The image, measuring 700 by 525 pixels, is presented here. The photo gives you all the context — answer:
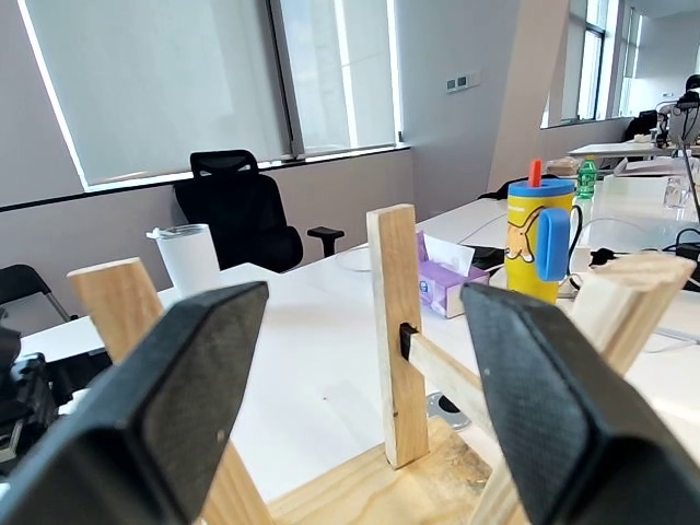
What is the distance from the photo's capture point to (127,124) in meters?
1.459

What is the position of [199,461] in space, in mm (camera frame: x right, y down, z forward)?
(-32, 37, 68)

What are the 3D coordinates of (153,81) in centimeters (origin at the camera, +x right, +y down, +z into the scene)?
(-90.6, -88.2, 148.7)

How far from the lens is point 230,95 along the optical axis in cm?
172.8

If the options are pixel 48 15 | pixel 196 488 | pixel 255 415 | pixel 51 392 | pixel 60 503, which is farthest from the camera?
pixel 48 15

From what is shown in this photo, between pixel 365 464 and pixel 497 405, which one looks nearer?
pixel 497 405

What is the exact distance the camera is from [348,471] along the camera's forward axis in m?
0.283

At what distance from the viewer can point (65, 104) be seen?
1299 millimetres

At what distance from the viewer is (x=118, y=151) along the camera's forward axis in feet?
4.794

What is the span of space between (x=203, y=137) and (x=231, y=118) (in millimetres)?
185

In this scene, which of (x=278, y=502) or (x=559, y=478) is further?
(x=278, y=502)

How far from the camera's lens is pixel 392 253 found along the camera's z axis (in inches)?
9.80

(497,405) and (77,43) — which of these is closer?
(497,405)

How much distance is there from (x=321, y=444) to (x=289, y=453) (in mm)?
32

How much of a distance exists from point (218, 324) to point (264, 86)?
2118mm

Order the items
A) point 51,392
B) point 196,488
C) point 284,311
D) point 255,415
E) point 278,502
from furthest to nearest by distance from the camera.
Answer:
point 284,311 → point 255,415 → point 278,502 → point 51,392 → point 196,488

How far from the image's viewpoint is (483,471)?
27.0 cm

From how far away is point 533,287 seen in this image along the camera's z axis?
0.490 metres

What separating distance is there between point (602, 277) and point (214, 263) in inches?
24.45

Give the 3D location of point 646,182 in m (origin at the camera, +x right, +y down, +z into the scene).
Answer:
(0.981, -0.325, 1.115)

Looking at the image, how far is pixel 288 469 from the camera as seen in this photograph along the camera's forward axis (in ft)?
1.031

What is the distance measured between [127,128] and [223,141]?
43.0cm

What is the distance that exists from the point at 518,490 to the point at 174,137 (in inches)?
75.46
